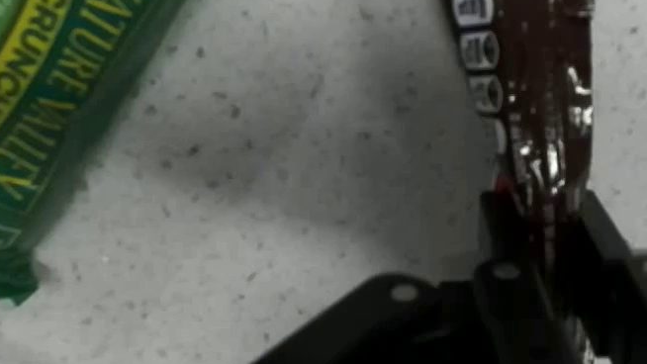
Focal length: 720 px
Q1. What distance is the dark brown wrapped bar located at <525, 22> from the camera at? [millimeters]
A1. 134 millimeters

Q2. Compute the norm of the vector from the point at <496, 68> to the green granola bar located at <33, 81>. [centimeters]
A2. 9.4 centimeters

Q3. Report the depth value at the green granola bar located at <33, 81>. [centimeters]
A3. 15.5 centimeters

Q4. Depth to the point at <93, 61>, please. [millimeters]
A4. 153 millimeters

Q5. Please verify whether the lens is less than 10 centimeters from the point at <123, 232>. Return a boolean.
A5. false

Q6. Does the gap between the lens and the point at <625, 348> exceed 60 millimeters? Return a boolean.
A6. true

